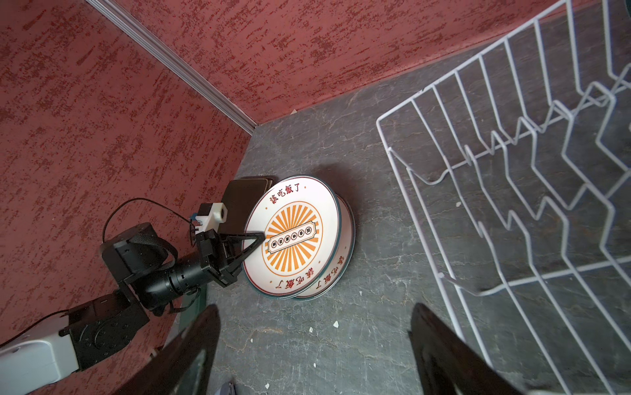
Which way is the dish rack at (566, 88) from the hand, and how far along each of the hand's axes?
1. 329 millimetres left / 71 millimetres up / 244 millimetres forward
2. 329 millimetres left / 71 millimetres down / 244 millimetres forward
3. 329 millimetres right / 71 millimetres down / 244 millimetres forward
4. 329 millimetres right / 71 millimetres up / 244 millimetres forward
4
